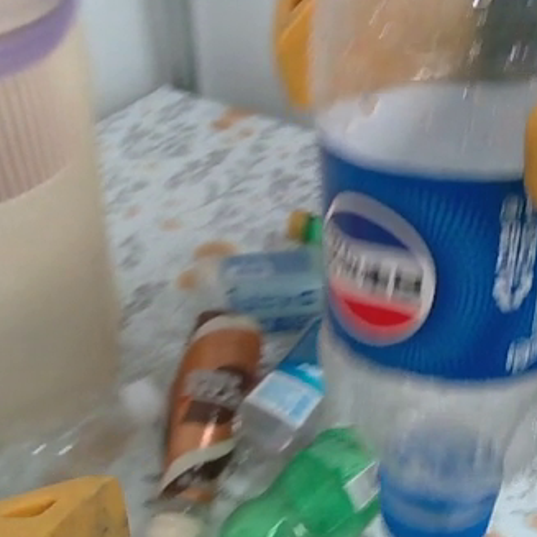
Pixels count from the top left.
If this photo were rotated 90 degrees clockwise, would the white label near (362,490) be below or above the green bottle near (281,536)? below
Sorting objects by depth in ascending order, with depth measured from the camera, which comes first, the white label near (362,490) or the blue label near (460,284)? the blue label
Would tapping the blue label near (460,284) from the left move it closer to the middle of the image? no
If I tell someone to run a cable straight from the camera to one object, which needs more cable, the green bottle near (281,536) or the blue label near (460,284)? the green bottle
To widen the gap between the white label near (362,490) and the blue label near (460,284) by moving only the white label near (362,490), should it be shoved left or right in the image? left
